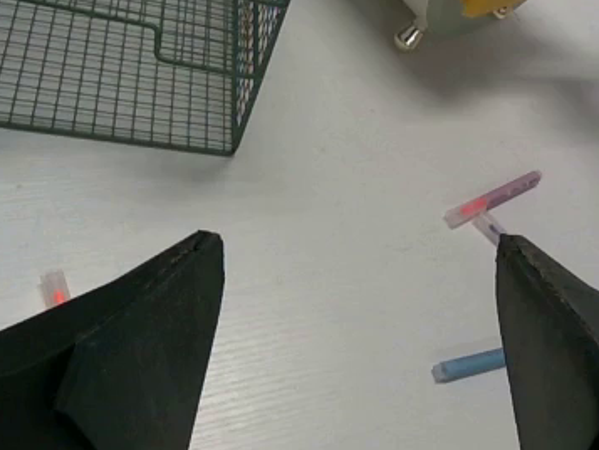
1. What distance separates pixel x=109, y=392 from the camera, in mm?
94 millimetres
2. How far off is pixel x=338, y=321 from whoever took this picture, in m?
0.449 metres
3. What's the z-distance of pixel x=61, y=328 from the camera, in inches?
3.7 inches
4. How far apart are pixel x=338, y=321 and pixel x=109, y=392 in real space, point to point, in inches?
14.2 inches
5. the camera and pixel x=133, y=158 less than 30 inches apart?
yep
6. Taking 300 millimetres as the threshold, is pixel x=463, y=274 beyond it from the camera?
yep
